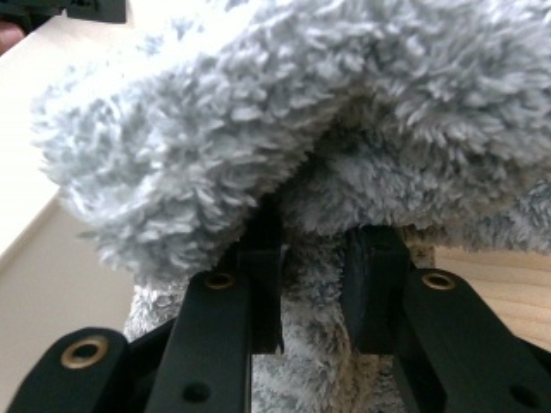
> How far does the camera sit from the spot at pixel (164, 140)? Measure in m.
0.066
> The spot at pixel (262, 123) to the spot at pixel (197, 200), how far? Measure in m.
0.019
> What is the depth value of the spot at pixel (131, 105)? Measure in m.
0.066
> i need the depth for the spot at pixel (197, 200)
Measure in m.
0.069
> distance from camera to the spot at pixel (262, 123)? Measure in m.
0.064
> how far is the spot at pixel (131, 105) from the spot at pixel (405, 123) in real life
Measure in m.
0.050
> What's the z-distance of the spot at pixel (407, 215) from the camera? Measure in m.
0.083
